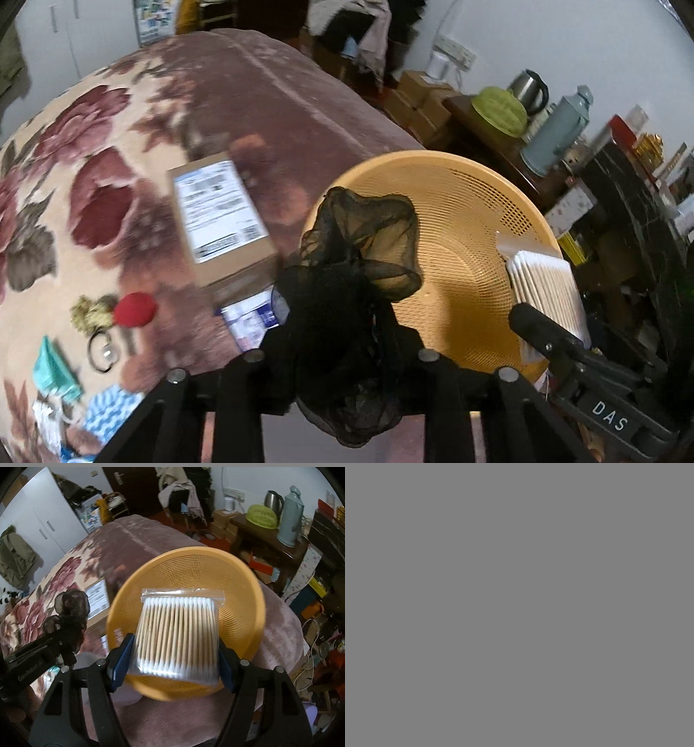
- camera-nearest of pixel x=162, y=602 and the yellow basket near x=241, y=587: Pixel x=162, y=602
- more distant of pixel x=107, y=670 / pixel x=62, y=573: Pixel x=62, y=573
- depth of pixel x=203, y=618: 0.103 meters
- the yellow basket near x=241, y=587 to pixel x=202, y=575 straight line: 0.100 meters
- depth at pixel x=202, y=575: 0.279 meters
